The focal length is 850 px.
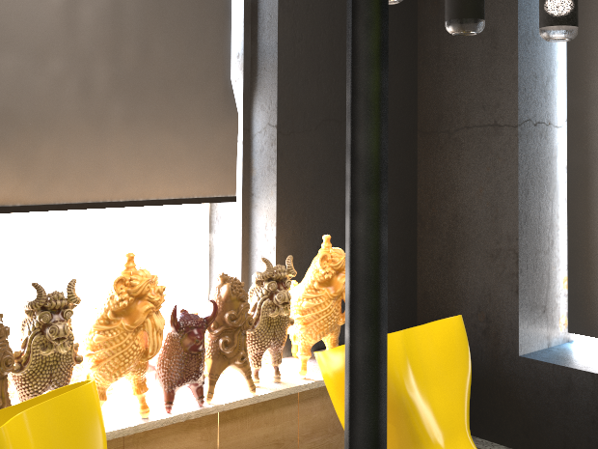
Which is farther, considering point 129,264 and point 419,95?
point 419,95

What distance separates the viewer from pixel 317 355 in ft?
11.8

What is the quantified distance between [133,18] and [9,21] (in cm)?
62

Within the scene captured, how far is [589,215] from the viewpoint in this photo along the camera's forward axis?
476 centimetres

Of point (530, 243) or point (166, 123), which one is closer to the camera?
point (166, 123)

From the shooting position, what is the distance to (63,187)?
377cm

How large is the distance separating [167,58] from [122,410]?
5.38ft

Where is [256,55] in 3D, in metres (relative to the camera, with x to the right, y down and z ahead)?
(-0.22, -0.88, 4.39)

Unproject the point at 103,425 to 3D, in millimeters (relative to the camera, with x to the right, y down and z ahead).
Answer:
(-584, 592, 2628)

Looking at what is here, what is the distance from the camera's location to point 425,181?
5.03m

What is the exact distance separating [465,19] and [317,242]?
19.9 meters

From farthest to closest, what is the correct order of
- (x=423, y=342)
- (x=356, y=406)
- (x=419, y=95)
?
1. (x=419, y=95)
2. (x=423, y=342)
3. (x=356, y=406)

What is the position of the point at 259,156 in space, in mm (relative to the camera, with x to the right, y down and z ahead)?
(-202, -349, 4412)

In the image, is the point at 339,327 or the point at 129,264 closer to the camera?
the point at 129,264

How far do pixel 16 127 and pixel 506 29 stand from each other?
8.54ft

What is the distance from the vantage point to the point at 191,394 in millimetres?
3771

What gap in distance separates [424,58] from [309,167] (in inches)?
42.8

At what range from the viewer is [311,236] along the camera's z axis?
4522mm

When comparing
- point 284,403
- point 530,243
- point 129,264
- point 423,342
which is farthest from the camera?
point 530,243

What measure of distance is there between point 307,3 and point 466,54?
100cm

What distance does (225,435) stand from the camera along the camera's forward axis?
12.2 ft

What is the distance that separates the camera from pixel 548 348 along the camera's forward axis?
4856 millimetres

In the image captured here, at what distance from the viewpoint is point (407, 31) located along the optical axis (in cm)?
493
